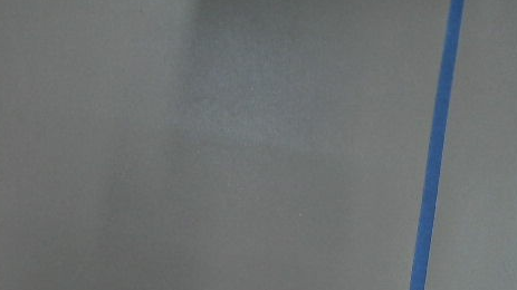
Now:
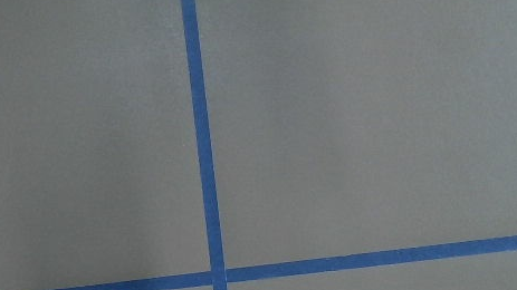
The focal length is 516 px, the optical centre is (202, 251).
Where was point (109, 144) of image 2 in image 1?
[326, 231]
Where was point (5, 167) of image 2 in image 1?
[212, 221]
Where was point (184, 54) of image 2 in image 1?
[425, 166]
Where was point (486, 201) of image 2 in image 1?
out of view
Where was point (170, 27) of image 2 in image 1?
[418, 136]
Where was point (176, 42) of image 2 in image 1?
[421, 153]
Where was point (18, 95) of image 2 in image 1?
[247, 153]
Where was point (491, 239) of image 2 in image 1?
out of view
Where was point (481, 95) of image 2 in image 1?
out of view
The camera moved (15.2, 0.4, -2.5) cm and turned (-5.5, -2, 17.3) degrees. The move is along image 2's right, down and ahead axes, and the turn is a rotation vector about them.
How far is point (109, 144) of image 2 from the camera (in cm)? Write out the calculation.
In image 1: (326, 231)
Lens distortion: small
With the camera's turn undone = (326, 231) rotated by (5.5, 2, -17.3) degrees = (327, 142)
Shift in x = 327 - 109 = 218 px
Pixels from centre = 327 - 202 = 125 px
Depth = (focal length * move right - pixels from centre * move ahead) / shift = (516 * 15.2 - 125 * (-2.5)) / 218 = (7843.2 - (-312.5)) / 218 = 8155.7 / 218 = 37.4 cm
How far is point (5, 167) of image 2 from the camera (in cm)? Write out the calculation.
In image 1: (212, 221)
Lens distortion: small
With the camera's turn undone = (212, 221) rotated by (5.5, 2, -17.3) degrees = (213, 167)
Shift in x = 213 - 5 = 208 px
Pixels from centre = 213 - 202 = 11 px
Depth = (focal length * move right - pixels from centre * move ahead) / shift = (516 * 15.2 - 11 * (-2.5)) / 208 = (7843.2 - (-27.5)) / 208 = 7870.7 / 208 = 37.8 cm
